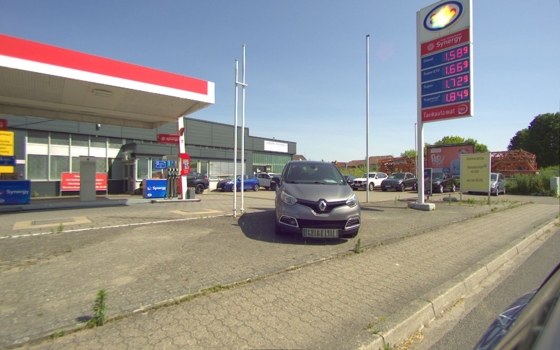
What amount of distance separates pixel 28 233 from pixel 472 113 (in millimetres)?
12183

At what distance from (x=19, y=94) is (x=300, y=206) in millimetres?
11437

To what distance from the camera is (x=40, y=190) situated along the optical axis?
17.4 m

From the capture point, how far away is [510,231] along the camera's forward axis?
22.9 ft

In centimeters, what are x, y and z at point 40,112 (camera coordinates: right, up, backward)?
(-1149, 280, -1414)

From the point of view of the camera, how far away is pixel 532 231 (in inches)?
274

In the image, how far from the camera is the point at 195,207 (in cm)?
1156

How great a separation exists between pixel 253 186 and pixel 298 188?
19.5 m

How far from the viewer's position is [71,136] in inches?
741

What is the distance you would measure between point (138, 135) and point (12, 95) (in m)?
11.2

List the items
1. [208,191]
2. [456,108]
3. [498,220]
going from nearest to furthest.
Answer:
[498,220]
[456,108]
[208,191]

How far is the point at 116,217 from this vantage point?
8491mm

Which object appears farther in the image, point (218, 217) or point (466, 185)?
point (466, 185)

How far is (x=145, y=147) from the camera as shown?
791 inches

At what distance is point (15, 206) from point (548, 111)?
88.4 m

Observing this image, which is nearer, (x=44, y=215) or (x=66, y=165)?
(x=44, y=215)

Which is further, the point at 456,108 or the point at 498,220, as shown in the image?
the point at 456,108

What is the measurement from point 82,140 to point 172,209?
42.3 feet

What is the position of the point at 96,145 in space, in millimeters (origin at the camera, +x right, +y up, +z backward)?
(-12330, 1744, -19922)

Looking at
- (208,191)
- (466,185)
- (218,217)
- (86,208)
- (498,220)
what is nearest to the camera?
(218,217)

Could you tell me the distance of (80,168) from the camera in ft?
39.3

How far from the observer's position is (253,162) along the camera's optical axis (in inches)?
1209

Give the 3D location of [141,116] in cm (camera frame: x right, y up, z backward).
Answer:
(-623, 248, -1342)
